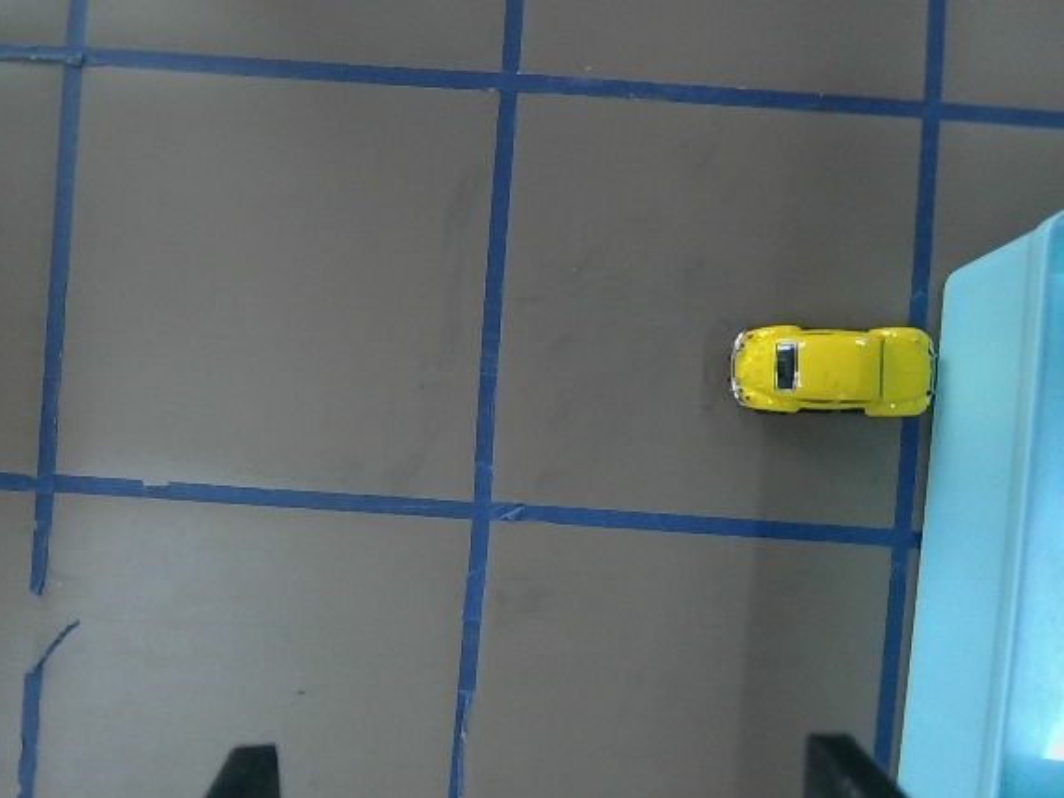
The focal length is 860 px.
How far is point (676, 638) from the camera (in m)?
0.491
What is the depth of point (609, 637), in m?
0.490
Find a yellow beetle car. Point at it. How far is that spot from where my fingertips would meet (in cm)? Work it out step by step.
Where the fingertips would meet: at (538, 763), depth ≈ 16.0 cm
Yellow beetle car: at (785, 367), depth ≈ 45.7 cm
Forward = object depth − fingertip depth = 45.7 − 16.0 = 29.7 cm
Right of the fingertips ≈ 15.2 cm
Down from the fingertips ≈ -9.9 cm
Distance = √(forward² + right² + down²) = √(29.7² + 15.2² + (-9.9)²) = 34.8 cm
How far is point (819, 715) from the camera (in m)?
0.492
